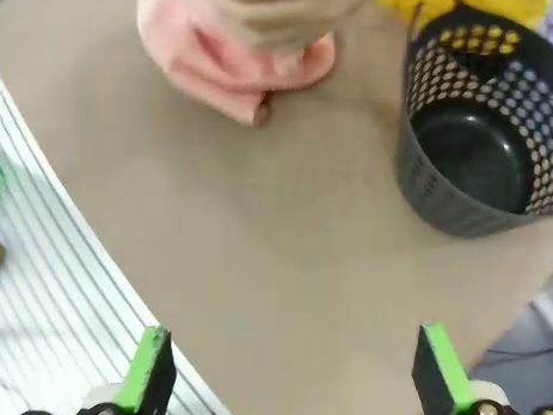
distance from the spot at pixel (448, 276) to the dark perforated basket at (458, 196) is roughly 0.197 metres
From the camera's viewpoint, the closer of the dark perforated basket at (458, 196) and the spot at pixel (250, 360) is the dark perforated basket at (458, 196).
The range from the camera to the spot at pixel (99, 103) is 0.664 metres.
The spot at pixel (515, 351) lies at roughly 1.310 metres from the camera.
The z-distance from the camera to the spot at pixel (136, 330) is 0.694 metres.
